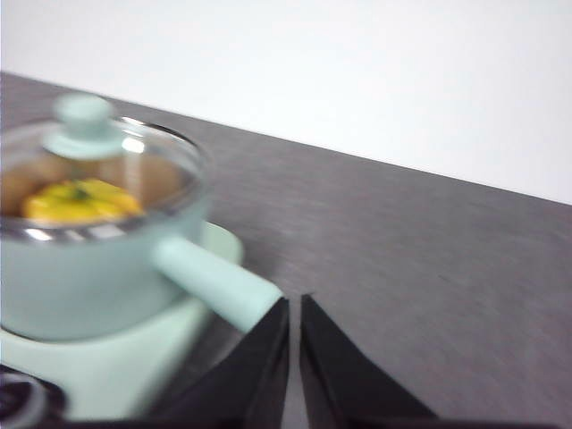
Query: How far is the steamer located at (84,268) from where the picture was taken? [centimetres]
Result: Estimated at 22.7 cm.
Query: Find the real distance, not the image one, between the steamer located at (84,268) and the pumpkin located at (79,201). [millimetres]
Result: Best guess: 92 mm.
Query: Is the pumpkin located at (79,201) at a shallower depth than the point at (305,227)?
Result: yes
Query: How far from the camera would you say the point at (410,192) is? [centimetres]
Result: 62.9 cm.
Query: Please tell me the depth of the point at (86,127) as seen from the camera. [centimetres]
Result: It's about 24.6 cm away.
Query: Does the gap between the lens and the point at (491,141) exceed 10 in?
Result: yes
